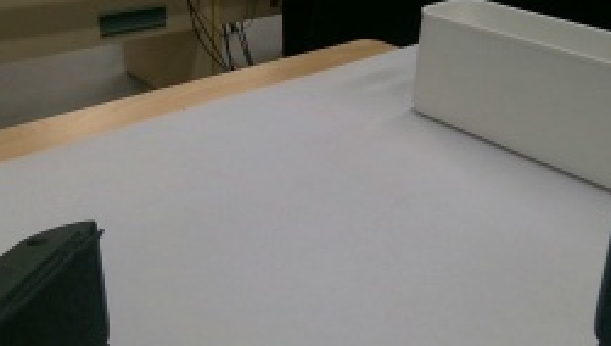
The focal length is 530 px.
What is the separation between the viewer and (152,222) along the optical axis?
1.093 ft

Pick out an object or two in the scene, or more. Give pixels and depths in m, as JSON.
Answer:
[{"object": "bin", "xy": [609, 101], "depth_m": 0.390}]

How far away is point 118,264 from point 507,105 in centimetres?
33.1

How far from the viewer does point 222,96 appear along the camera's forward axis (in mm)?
558

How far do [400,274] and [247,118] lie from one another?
0.751 feet

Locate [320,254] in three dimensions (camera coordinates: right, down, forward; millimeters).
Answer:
(9, 50, 320)

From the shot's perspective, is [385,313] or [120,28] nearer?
[385,313]

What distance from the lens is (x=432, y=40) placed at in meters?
0.474

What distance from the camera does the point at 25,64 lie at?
7.145ft

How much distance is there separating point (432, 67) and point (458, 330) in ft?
0.906

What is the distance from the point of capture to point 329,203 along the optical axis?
37.0 cm

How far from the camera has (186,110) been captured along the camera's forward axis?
483mm

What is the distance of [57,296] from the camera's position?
2.83 inches

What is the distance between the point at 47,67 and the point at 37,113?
451mm

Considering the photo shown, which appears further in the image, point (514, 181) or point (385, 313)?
point (514, 181)

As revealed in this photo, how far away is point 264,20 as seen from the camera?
7.238 feet

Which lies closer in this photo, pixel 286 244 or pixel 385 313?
pixel 385 313

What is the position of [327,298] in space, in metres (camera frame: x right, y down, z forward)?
(0.012, 0.069, 0.288)
